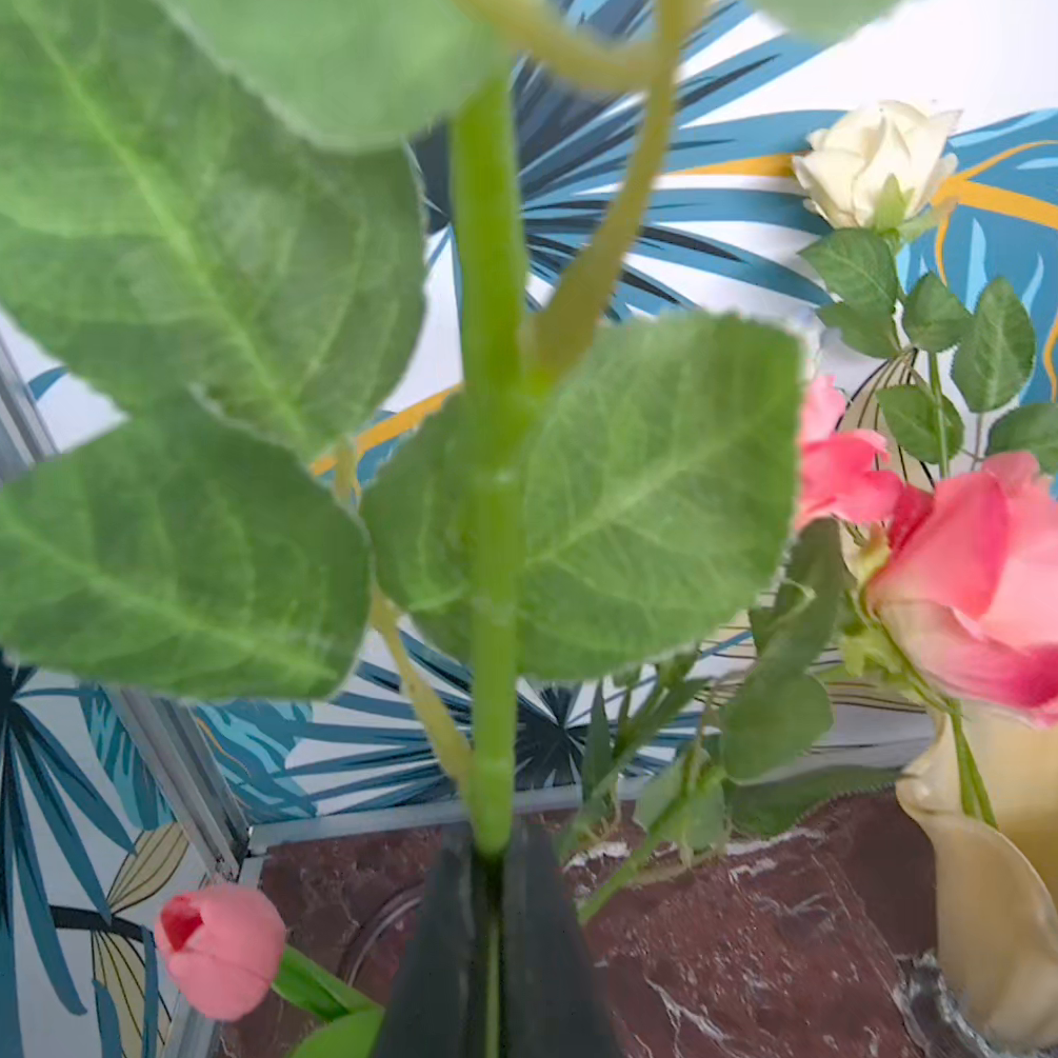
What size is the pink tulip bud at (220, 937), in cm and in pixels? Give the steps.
Physical span: about 4.3 cm
Edge pixels: (196, 890), (256, 1005)
Span in the image = sqrt((256 - 196)^2 + (1005 - 890)^2) = 130 px
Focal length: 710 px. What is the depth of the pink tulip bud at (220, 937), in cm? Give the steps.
Depth = focal length * physical span / span in the image = 710 * 4.3 / 130 = 23.5 cm
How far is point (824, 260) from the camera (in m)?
0.36
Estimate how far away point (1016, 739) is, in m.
0.38
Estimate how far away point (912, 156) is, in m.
0.35
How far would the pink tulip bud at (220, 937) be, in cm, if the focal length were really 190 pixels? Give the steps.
Depth = focal length * physical span / span in the image = 190 * 4.3 / 130 = 6.3 cm
